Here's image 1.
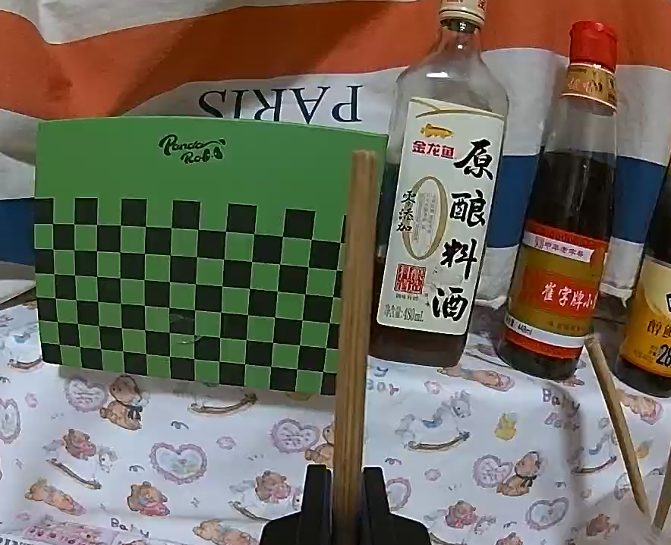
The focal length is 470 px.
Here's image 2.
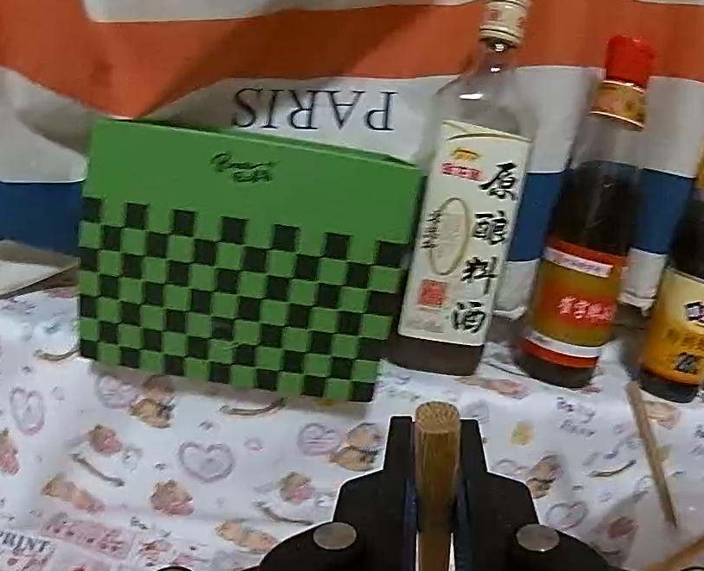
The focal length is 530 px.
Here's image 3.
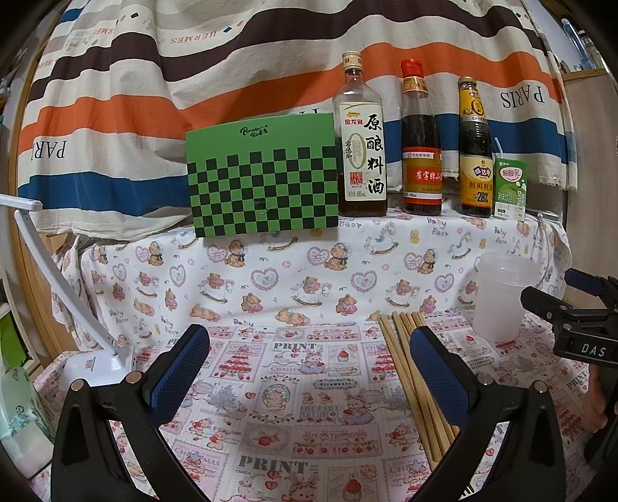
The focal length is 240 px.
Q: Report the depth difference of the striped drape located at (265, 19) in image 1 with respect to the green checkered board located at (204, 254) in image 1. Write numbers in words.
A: seven centimetres
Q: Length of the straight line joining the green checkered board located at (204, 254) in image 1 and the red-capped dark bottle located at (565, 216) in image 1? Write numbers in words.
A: twenty-two centimetres
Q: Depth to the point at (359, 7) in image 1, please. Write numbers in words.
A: thirty-one centimetres
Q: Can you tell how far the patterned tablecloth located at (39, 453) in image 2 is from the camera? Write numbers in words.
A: thirty centimetres
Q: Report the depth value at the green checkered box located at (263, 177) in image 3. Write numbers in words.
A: twenty-five centimetres
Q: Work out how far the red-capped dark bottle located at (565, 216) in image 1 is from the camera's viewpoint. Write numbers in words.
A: twenty-eight centimetres
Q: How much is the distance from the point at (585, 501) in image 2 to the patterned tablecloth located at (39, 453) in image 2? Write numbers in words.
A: thirty-nine centimetres
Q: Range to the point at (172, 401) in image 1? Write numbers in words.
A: twenty-five centimetres
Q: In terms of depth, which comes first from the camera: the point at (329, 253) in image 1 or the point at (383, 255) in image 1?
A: the point at (329, 253) in image 1
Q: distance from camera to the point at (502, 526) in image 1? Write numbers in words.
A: twenty-eight centimetres
